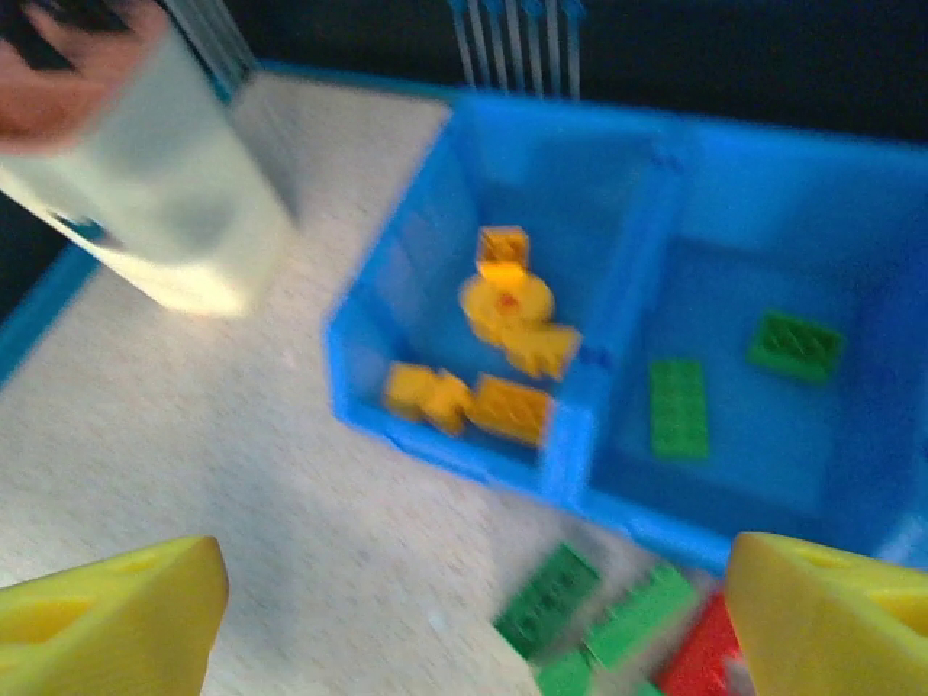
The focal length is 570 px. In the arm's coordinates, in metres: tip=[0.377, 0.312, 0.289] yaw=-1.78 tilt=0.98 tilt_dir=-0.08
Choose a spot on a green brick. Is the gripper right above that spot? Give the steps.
Green brick: pixel (543, 608)
Where the gripper would land: (562, 640)
Error right in the image ≈ -0.009 m
Error up in the image ≈ 0.015 m
Image right, in the arm's axes = (cos(yaw), sin(yaw)) = (cos(-1.78), sin(-1.78)) = (-0.208, -0.978)
Image up, in the arm's axes = (-sin(yaw), cos(yaw)) = (0.978, -0.208)
Move = error right × image right + error up × image up = -0.009 × (-0.208, -0.978) + 0.015 × (0.978, -0.208) = (0.017, 0.006) m
Goal = tip + move = (0.377, 0.312) + (0.017, 0.006) = (0.394, 0.318) m
Distance to move = √(0.017² + 0.006²) = 0.018 m
Lined up (within 0.02 m)? 0.018 < 0.02, so yes
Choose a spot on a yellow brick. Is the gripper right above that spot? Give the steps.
Yellow brick: pixel (511, 409)
Where the gripper would land: (562, 640)
Error right in the image ≈ -0.022 m
Error up in the image ≈ 0.136 m
Image right, in the arm's axes = (cos(yaw), sin(yaw)) = (cos(-1.78), sin(-1.78)) = (-0.208, -0.978)
Image up, in the arm's axes = (-sin(yaw), cos(yaw)) = (0.978, -0.208)
Move = error right × image right + error up × image up = -0.022 × (-0.208, -0.978) + 0.136 × (0.978, -0.208) = (0.138, -0.007) m
Goal = tip + move = (0.377, 0.312) + (0.138, -0.007) = (0.515, 0.305) m
Distance to move = √(0.138² + (-0.007)²) = 0.138 m
Lined up (within 0.02 m)? 0.138 ≥ 0.02, so no
